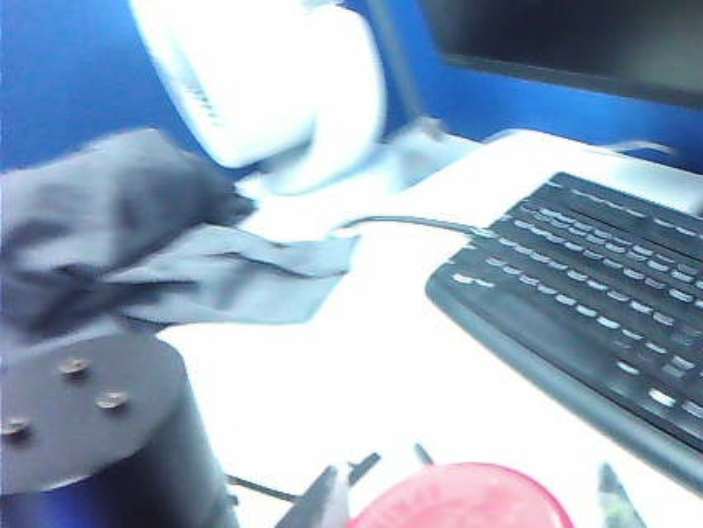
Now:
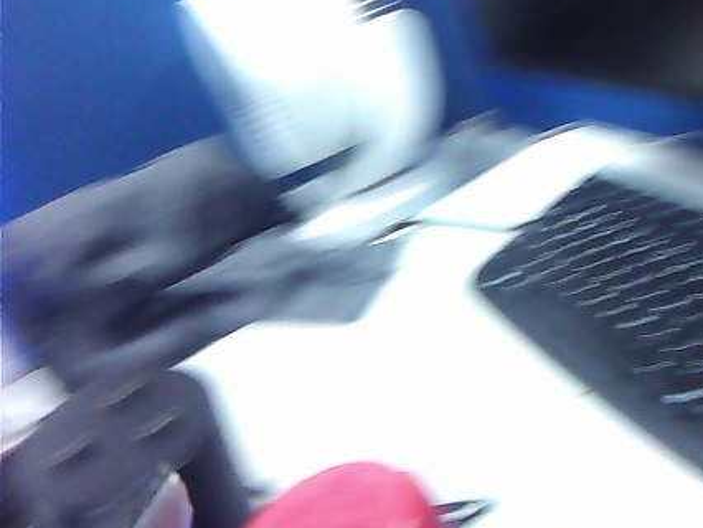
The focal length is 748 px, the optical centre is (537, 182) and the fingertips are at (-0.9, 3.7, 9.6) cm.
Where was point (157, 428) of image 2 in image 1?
[124, 399]
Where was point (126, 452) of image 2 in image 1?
[84, 426]
